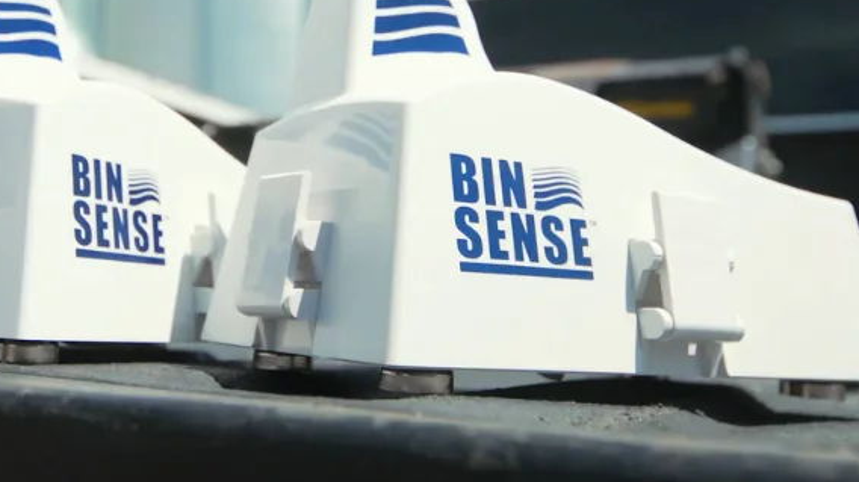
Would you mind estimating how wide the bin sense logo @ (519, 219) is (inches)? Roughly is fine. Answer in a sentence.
From the image, the width of the bin sense logo @ (519, 219) is estimated at 3 in.
